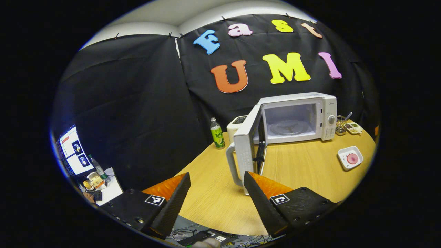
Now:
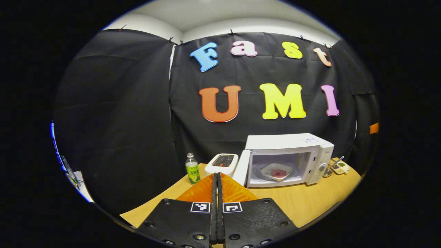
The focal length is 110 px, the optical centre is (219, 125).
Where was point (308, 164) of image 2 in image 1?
[317, 117]
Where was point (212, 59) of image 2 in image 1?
[214, 43]
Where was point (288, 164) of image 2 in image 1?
[300, 120]
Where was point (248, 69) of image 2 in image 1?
[249, 45]
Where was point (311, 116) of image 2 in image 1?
[316, 79]
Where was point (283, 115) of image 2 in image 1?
[289, 79]
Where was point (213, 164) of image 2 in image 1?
[233, 123]
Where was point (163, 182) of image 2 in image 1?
[192, 157]
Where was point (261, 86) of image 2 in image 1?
[263, 58]
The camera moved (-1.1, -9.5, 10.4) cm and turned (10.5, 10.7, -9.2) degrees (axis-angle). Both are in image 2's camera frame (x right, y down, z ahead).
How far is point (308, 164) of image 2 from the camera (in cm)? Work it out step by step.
Match in image 1: (317, 117)
Lens distortion: too large to triangulate
Estimated depth ~ 32.2 cm
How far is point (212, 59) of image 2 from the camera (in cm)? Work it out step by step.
Match in image 1: (214, 43)
Lens distortion: too large to triangulate
Estimated depth ~ 73.9 cm
